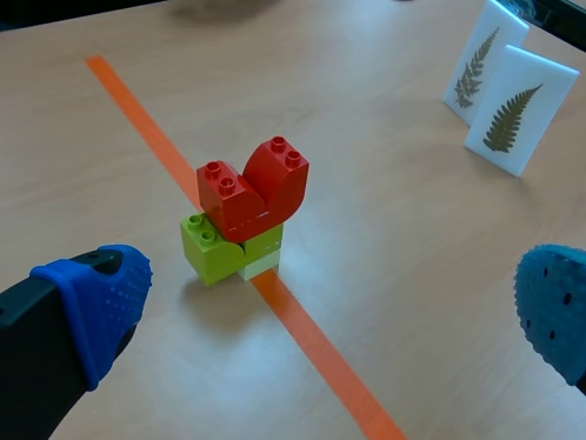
Less than 43 in from the camera: is that where the point at [431, 28] is? Yes or no? Answer: Yes
The point at [50, 222]: less than 30 in from camera? Yes or no? Answer: Yes
More than 43 in between the camera and the point at [330, 99]? Yes or no? Answer: No
